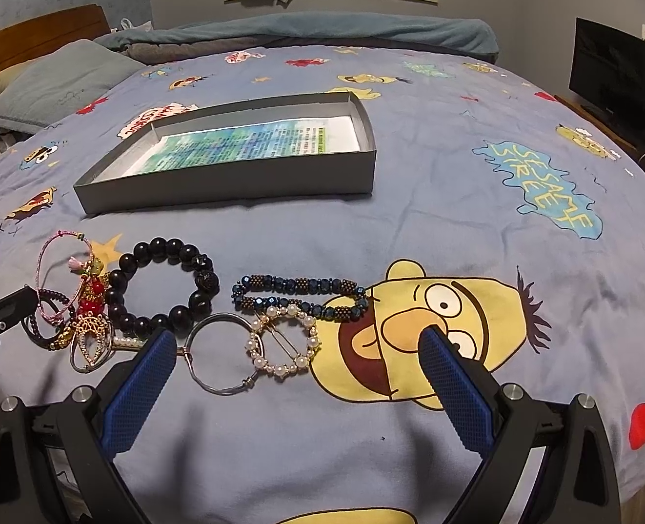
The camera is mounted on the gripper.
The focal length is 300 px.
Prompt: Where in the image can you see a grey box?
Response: [230, 182]

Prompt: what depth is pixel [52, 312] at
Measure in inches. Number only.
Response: 6.7

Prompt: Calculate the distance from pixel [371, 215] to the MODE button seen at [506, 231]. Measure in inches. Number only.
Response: Not in frame.

